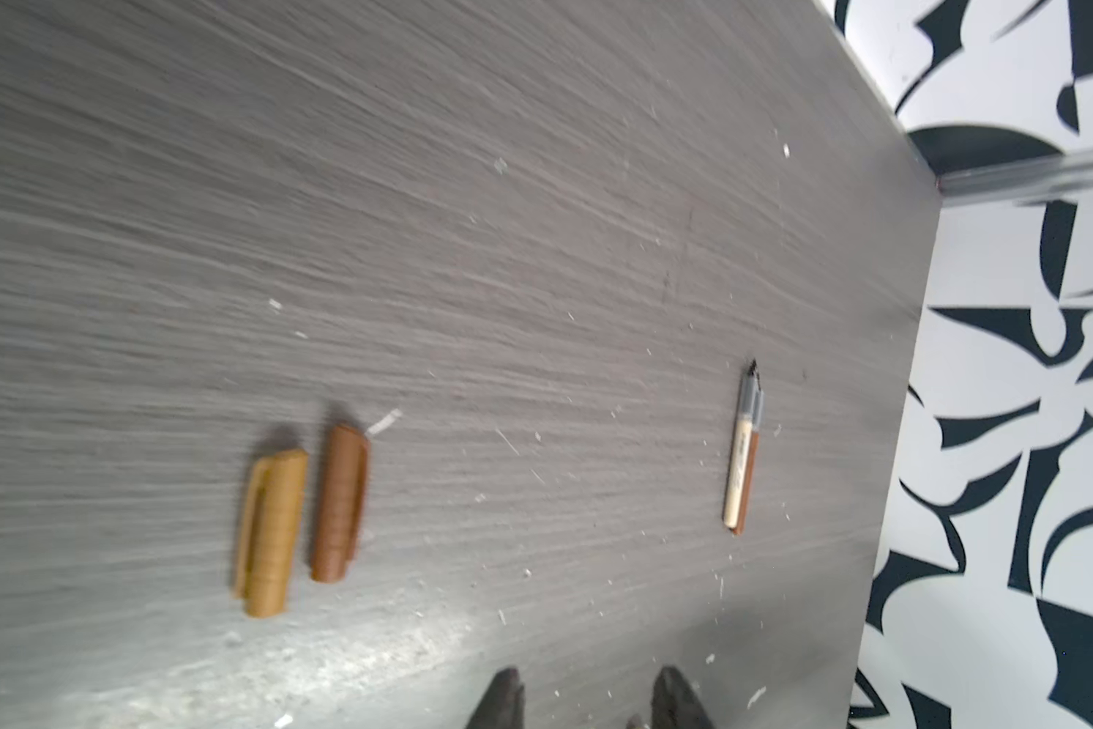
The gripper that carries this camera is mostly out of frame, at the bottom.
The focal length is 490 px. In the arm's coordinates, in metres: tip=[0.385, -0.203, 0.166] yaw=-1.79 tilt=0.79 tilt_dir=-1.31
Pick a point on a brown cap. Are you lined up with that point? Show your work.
Brown cap: pixel (341, 505)
Spot straight below the gripper: (353, 521)
Offset right in the image ≈ -0.004 m
Offset up in the image ≈ 0.007 m
Image right, in the arm's axes = (cos(yaw), sin(yaw)) = (cos(-1.79), sin(-1.79)) = (-0.217, -0.976)
Image up, in the arm's axes = (-sin(yaw), cos(yaw)) = (0.976, -0.217)
Move = offset right * image right + offset up * image up = -0.004 * (-0.217, -0.976) + 0.007 * (0.976, -0.217) = (0.008, 0.002) m
Target = tip + move = (0.385, -0.203) + (0.008, 0.002) = (0.393, -0.201) m
Distance to move = sqrt(0.008^2 + 0.002^2) = 0.008 m
Lined up (within 0.02 m)? 0.008 < 0.02, so yes
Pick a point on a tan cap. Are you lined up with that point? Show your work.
Tan cap: pixel (269, 531)
Spot straight below the gripper: (353, 521)
Offset right in the image ≈ -0.028 m
Offset up in the image ≈ 0.003 m
Image right, in the arm's axes = (cos(yaw), sin(yaw)) = (cos(-1.79), sin(-1.79)) = (-0.217, -0.976)
Image up, in the arm's axes = (-sin(yaw), cos(yaw)) = (0.976, -0.217)
Move = offset right * image right + offset up * image up = -0.028 * (-0.217, -0.976) + 0.003 * (0.976, -0.217) = (0.009, 0.027) m
Target = tip + move = (0.385, -0.203) + (0.009, 0.027) = (0.394, -0.176) m
Distance to move = sqrt(0.009^2 + 0.027^2) = 0.028 m
Lined up (within 0.02 m)? 0.028 >= 0.02, so no
